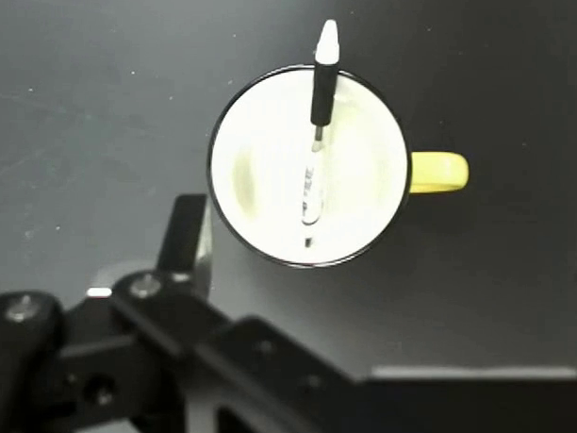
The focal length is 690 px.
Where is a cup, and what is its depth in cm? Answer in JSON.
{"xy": [259, 150], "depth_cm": 32.5}
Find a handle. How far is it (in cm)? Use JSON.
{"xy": [439, 167], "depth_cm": 33.0}
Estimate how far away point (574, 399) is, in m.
0.09
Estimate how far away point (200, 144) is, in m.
0.42
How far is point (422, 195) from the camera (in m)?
0.40
